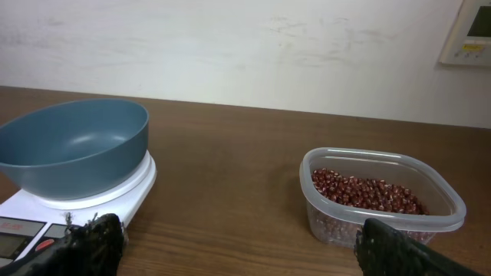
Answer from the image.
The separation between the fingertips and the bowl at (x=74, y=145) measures 360 mm.
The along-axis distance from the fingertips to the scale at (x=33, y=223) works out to 133 mm.
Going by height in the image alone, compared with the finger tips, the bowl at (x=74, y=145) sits higher.
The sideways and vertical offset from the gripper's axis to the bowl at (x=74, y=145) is 247 mm to the left and 88 mm down.
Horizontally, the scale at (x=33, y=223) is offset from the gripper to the left.
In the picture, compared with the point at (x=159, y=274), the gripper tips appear higher.
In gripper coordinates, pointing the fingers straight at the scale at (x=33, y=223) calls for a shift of 230 mm to the left and 126 mm down.
